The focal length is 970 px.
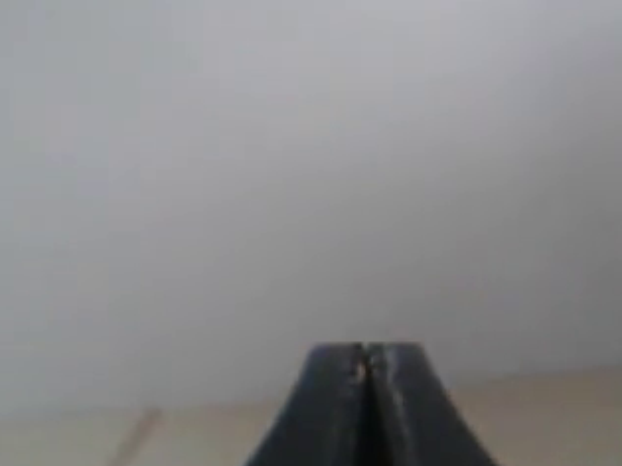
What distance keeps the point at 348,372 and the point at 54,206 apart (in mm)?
686

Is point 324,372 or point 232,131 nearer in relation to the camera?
point 324,372

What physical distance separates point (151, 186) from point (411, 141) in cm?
20.2

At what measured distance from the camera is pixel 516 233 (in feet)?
2.246

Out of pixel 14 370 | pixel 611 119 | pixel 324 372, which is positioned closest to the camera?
pixel 324 372

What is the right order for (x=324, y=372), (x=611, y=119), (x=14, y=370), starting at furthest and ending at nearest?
1. (x=14, y=370)
2. (x=611, y=119)
3. (x=324, y=372)

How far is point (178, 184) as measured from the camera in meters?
0.730

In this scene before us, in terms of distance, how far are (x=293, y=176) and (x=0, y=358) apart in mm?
306

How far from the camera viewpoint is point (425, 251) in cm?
70.6

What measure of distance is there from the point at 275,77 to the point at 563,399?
30.9 centimetres

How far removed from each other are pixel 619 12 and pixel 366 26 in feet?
0.544

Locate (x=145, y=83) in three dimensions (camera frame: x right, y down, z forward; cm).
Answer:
(-12.0, -10.8, 70.3)

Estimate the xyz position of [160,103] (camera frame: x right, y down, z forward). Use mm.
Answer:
(-109, -94, 707)

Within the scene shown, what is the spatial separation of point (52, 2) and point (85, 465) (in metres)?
0.346

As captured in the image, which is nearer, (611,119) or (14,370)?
(611,119)

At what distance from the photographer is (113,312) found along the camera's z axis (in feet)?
2.589

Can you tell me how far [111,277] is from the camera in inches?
30.57

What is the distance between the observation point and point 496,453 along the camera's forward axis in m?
0.654

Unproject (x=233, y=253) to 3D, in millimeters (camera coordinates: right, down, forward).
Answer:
(-58, 15, 743)

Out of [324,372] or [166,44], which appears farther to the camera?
[166,44]

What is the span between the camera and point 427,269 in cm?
71.1

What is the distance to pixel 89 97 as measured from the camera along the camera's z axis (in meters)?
0.718

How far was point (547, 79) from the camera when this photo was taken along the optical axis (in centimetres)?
63.8
